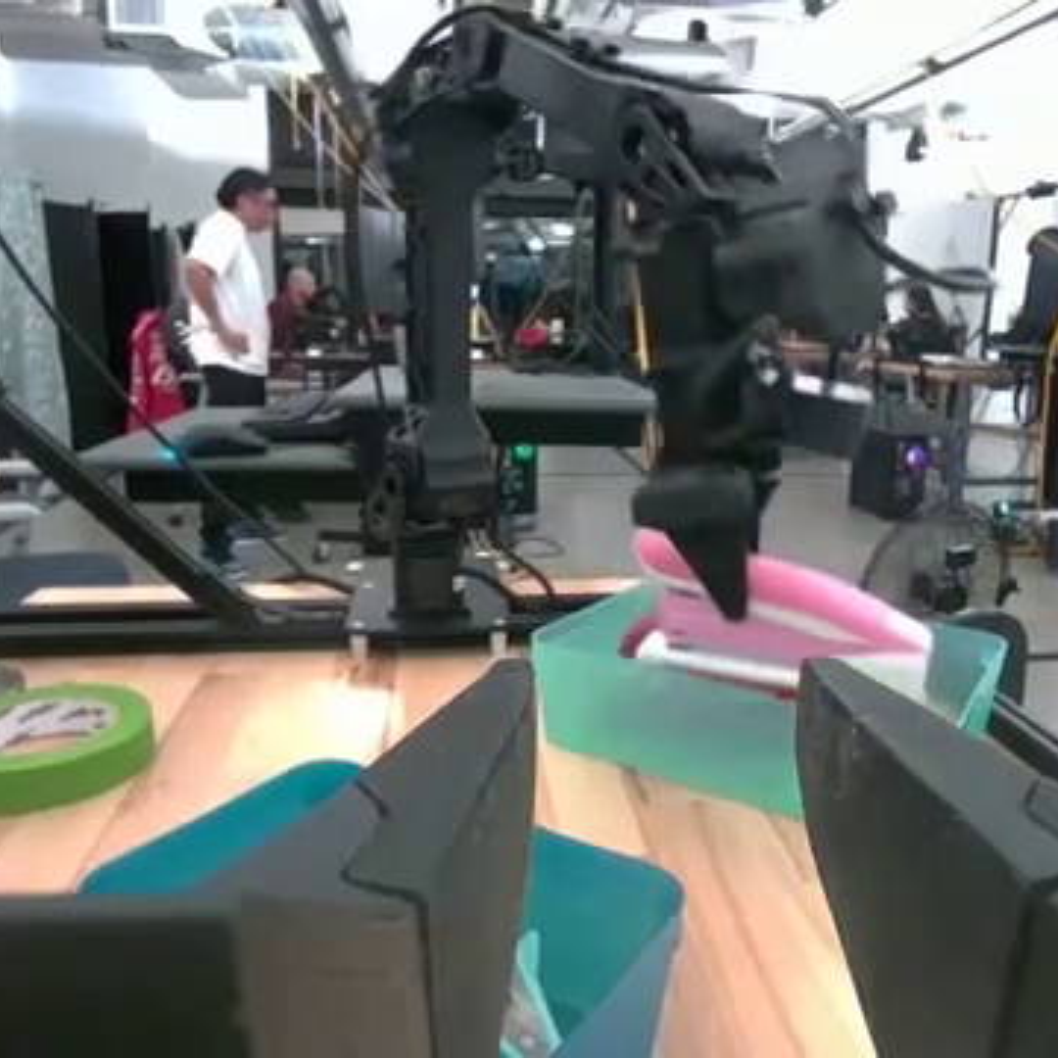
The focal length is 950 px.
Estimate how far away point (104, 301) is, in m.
5.05
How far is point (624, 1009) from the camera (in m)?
0.29
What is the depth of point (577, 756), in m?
0.58
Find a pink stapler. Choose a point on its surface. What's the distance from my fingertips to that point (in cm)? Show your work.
Where the fingertips would meet: pixel (677, 695), depth ~ 10.9 cm
Pink stapler: pixel (818, 618), depth ~ 51.6 cm
Ahead = object depth - fingertip depth = 51.6 - 10.9 = 40.7 cm
Right of the fingertips ~ 11.6 cm
Down from the fingertips ~ 2.8 cm
Distance = sqrt(ahead**2 + right**2 + down**2) = sqrt(40.7**2 + 11.6**2 + 2.8**2) = 42.4 cm
